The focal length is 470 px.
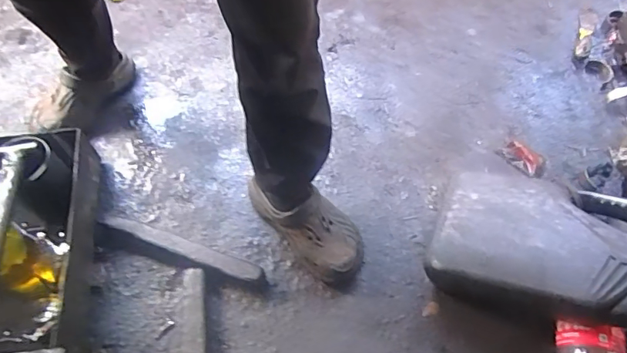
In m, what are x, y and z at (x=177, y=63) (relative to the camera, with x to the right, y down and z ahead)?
(-0.320, -0.265, 1.108)

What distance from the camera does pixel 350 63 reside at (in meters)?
1.105

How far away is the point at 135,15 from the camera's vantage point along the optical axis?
3.867 ft

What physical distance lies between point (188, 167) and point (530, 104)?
751mm

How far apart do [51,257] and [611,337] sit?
3.085ft

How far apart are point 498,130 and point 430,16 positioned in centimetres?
36.1

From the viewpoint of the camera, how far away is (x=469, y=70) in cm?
109.1

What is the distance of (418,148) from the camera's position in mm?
988

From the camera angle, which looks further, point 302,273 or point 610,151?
point 610,151

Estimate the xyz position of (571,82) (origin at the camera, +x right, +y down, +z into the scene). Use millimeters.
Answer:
(589, -215, 1073)

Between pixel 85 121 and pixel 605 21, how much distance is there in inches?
48.15

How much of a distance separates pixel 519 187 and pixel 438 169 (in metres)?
0.202

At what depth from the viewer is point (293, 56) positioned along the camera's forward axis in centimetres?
55.3

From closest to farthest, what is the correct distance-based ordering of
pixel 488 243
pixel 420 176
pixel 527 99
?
pixel 488 243 < pixel 420 176 < pixel 527 99

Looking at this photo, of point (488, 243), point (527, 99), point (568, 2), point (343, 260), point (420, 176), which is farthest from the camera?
point (568, 2)

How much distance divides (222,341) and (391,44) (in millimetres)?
771

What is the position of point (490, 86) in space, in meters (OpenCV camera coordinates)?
(0.402, -0.204, 1.072)

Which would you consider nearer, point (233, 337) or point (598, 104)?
point (233, 337)

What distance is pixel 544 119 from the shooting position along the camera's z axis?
101.4 cm

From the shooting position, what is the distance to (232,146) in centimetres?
99.6

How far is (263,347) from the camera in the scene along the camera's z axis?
0.785 meters

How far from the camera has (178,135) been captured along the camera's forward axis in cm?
101.0

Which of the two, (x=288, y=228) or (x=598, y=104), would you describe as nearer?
(x=288, y=228)
